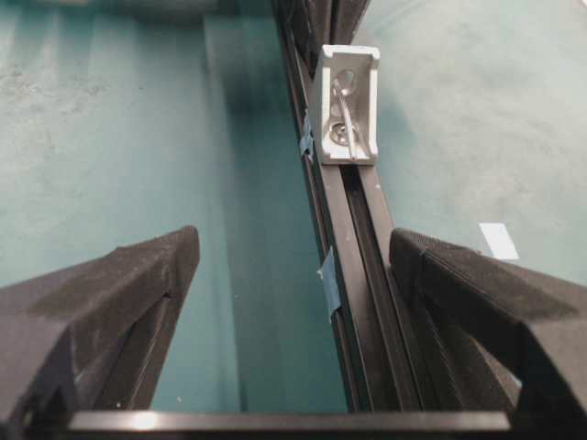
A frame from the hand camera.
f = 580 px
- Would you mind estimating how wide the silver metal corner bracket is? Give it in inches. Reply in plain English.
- Somewhere near 0.9 inches.
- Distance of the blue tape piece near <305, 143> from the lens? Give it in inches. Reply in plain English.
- 8.2 inches or so.
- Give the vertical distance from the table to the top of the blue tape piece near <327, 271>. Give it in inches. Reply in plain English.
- Its top is 1.2 inches up.
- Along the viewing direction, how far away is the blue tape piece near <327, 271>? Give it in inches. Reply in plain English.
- I'd say 6.9 inches.
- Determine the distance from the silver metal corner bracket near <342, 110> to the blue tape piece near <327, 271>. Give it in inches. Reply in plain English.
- The distance is about 2.3 inches.
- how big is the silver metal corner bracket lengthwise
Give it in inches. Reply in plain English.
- I'd say 1.5 inches.
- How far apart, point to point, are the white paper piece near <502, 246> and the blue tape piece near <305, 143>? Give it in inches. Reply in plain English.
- About 3.5 inches, straight-line.
